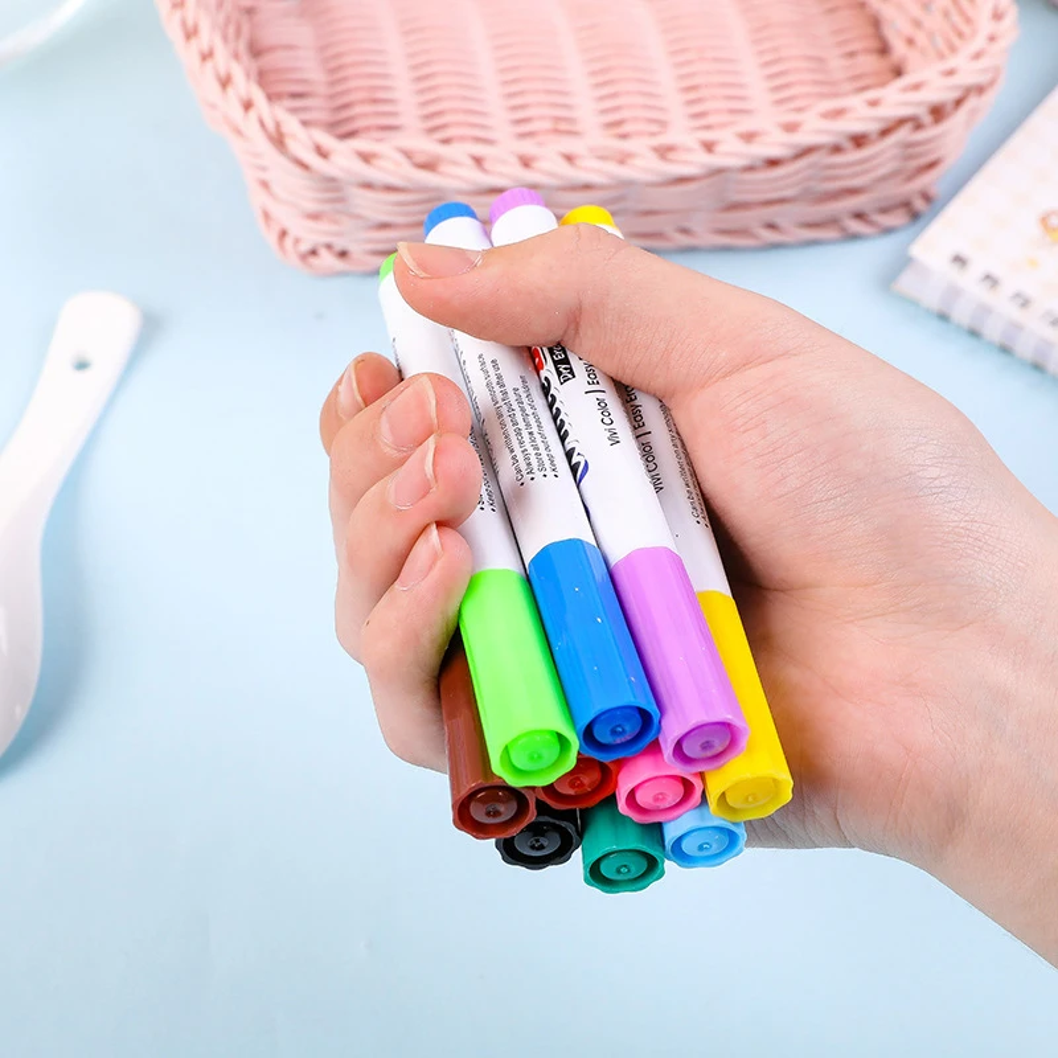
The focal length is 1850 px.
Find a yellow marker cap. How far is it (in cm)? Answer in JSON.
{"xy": [765, 747], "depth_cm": 27.2}
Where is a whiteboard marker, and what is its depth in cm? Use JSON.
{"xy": [716, 598], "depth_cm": 29.3}
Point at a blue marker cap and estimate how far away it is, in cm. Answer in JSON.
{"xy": [593, 651], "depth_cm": 26.7}
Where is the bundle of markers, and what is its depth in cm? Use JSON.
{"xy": [586, 611], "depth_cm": 27.2}
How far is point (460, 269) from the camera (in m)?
0.31
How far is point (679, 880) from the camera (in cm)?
37.0
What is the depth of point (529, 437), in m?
0.30
